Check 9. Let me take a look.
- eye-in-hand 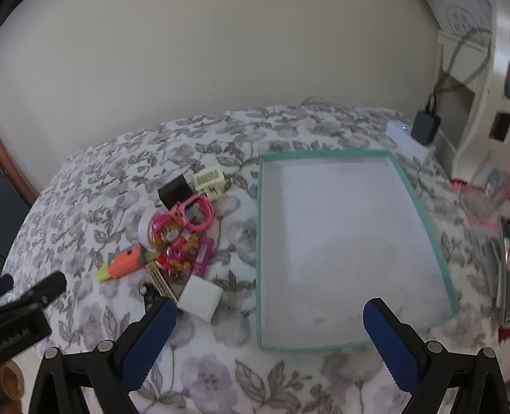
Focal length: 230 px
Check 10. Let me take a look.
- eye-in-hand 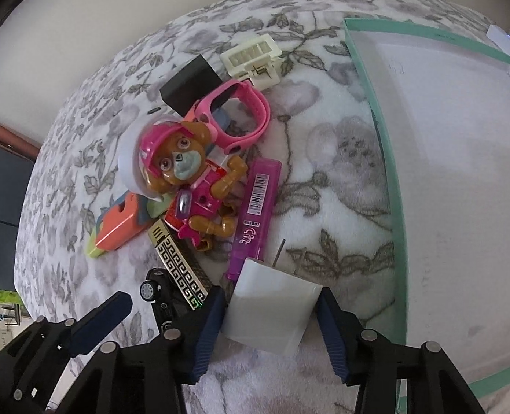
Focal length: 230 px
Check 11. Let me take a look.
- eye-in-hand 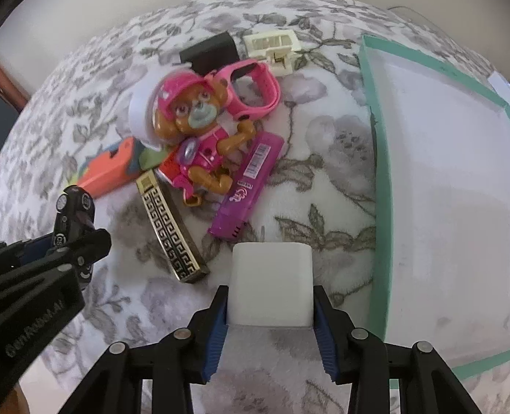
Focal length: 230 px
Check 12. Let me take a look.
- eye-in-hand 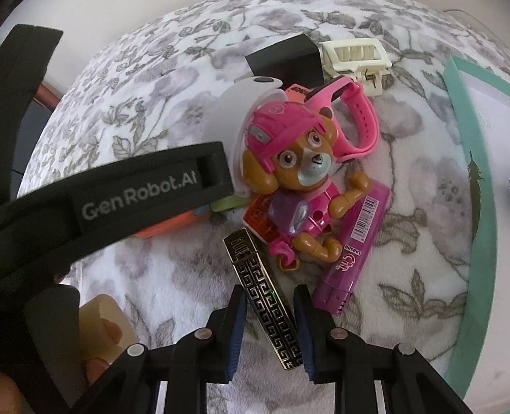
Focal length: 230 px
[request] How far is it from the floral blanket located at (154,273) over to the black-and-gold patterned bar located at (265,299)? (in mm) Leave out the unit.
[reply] 92
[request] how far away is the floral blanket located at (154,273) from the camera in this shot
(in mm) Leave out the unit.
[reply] 152
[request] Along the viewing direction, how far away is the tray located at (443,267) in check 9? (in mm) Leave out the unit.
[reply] 196
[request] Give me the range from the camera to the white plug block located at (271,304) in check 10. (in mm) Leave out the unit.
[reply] 100
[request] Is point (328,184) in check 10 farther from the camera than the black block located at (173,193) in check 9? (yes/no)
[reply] no
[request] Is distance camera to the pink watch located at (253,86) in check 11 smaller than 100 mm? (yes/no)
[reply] no
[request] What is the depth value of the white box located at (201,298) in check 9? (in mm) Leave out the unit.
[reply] 233
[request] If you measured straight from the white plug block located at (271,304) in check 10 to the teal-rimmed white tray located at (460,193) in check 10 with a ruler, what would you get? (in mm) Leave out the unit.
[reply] 138
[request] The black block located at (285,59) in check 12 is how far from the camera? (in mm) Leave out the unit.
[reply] 135
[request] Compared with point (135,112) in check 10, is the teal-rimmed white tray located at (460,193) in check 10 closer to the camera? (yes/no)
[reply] yes
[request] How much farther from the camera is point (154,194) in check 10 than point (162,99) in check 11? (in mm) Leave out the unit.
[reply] 28
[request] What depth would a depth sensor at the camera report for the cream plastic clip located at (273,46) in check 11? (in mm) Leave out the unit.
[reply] 178
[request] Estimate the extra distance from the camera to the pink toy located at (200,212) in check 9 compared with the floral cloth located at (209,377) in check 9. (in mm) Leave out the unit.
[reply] 164
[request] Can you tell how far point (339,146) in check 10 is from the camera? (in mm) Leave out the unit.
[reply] 143
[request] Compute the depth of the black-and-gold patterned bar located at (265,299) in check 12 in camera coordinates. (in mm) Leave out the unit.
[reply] 108
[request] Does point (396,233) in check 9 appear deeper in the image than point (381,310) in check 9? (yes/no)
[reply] yes
